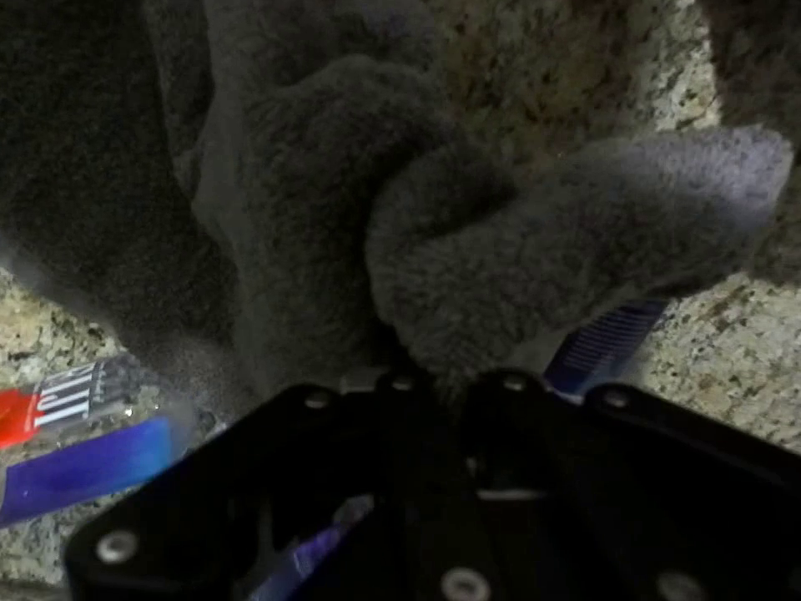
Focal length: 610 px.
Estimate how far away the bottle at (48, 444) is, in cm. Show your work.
Actual span ~ 7.3 cm
Endpoints: (30, 384), (68, 506)
Span in the image = sqrt((68 - 30)**2 + (506 - 384)**2) = 128 px
Depth = focal length * actual span / span in the image = 610 * 7.3 / 128 = 34.8 cm
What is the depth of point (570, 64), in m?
0.303
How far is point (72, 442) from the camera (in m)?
0.351
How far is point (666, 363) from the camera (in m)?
0.437
